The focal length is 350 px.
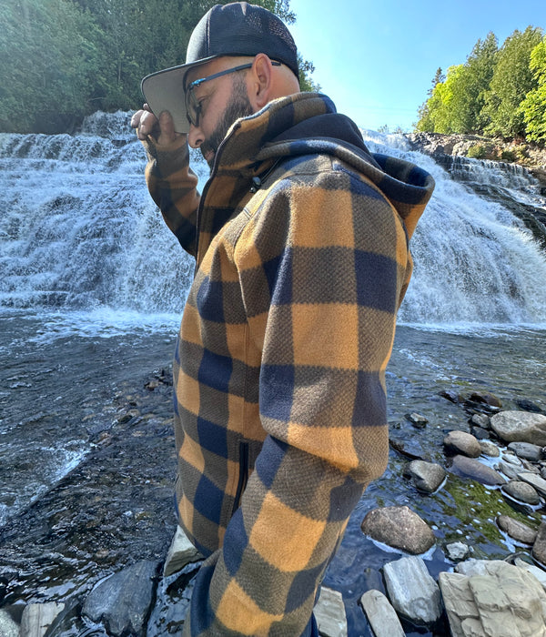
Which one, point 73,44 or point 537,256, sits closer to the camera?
point 537,256

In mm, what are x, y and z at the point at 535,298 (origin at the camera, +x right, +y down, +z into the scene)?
(7707, -601, 10195)

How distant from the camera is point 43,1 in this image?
16.9 m

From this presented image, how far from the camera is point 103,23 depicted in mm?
21297

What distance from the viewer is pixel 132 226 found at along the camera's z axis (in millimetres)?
9609

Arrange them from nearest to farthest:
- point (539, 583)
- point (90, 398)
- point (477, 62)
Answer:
point (539, 583)
point (90, 398)
point (477, 62)

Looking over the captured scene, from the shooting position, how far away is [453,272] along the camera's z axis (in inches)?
399

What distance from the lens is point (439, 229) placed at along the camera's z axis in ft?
36.8

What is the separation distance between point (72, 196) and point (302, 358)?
12747 mm

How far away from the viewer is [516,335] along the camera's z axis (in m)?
7.99

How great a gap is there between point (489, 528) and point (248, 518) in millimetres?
2476

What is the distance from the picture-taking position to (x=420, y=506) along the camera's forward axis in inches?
99.3

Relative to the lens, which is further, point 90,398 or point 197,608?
point 90,398

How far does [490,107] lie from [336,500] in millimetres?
39842

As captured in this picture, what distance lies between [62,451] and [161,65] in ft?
85.2

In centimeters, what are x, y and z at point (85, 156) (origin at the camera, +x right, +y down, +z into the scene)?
(-785, -679, 1451)

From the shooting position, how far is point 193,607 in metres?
0.82

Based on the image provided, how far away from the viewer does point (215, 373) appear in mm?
1008

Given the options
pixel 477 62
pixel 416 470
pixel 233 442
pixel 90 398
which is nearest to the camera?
pixel 233 442

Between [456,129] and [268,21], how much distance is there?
1732 inches

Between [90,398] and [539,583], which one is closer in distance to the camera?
[539,583]

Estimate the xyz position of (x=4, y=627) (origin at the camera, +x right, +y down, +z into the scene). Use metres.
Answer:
(-1.19, 1.36, 1.53)

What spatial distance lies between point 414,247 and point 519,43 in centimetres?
3203
